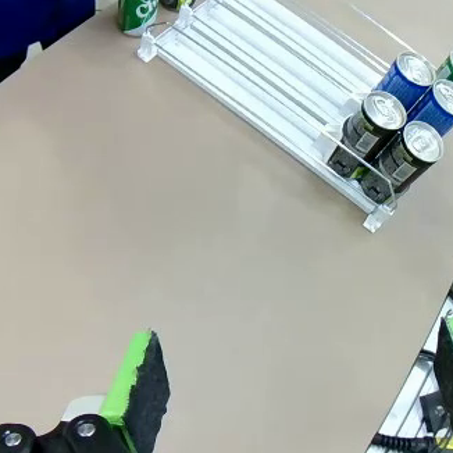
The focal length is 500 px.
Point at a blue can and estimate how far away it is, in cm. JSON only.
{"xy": [409, 77], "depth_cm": 54.5}
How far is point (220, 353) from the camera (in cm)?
49.2
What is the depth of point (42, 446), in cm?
9.3
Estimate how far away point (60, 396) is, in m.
0.427
